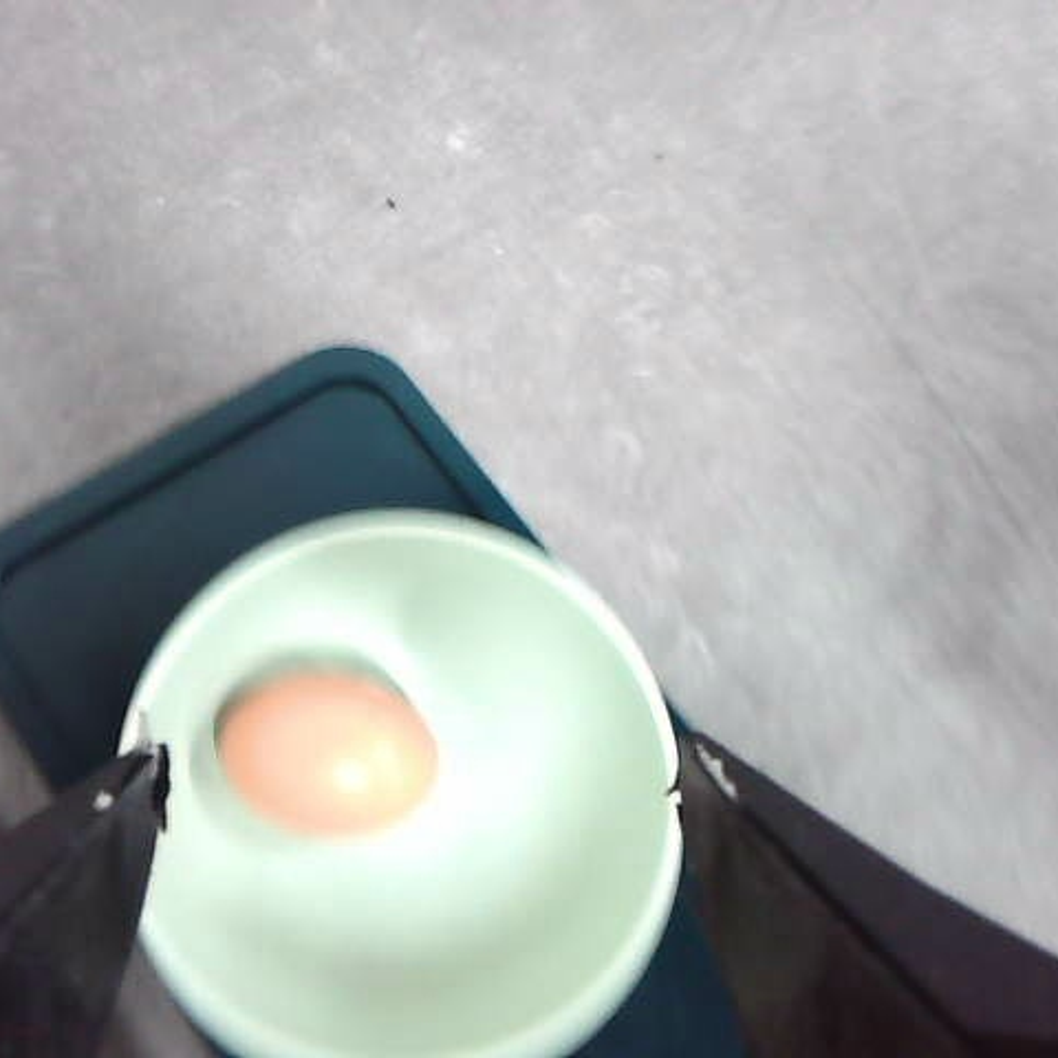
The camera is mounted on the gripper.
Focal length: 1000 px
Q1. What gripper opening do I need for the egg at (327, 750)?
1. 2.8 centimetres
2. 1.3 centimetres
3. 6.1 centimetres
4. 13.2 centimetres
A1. 3. 6.1 centimetres

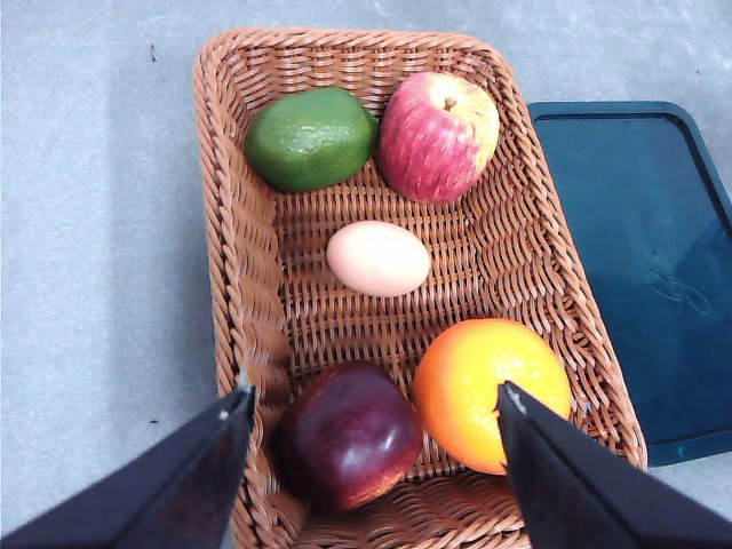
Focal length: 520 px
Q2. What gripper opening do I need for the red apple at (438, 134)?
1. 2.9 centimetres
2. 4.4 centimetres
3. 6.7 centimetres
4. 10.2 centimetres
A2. 3. 6.7 centimetres

